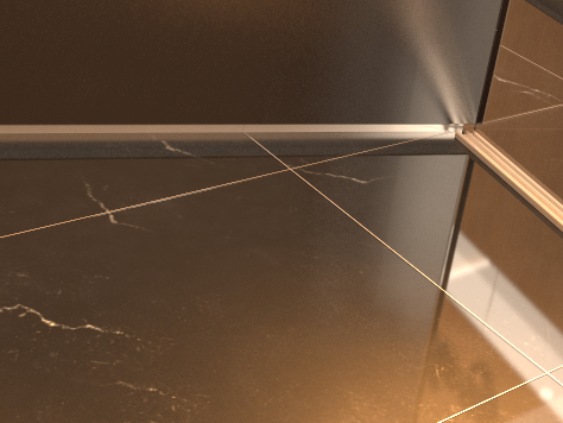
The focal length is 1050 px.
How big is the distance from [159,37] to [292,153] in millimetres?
500

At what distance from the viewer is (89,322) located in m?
2.28

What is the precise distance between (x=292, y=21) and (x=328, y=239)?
65cm

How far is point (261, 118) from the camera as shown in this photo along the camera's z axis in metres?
3.05

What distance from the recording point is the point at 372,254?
2.62m

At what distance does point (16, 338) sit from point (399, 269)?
91 centimetres

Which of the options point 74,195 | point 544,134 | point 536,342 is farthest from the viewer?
point 544,134

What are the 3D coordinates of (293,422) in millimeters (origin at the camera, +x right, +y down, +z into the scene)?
(25, 414, 2074)

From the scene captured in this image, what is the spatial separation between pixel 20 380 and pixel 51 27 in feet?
3.43

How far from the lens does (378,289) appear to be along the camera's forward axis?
2497mm

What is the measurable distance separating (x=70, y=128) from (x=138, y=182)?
0.32m

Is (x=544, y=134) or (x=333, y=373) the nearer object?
(x=333, y=373)

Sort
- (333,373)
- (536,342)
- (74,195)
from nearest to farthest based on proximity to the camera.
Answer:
(333,373) < (536,342) < (74,195)

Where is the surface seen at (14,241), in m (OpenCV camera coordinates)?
(-0.61, 0.07, 2.52)

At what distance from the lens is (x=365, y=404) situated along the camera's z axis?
214 centimetres

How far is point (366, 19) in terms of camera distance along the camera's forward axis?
2.96 meters

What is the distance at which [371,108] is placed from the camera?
311cm

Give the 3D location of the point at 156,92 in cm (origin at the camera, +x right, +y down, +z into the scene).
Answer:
(-34, -33, 294)

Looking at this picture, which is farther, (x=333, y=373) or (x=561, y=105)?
(x=561, y=105)

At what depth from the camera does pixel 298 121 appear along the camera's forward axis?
3083 millimetres

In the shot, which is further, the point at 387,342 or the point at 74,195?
the point at 74,195

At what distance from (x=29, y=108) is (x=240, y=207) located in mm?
633

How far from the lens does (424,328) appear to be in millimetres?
2379
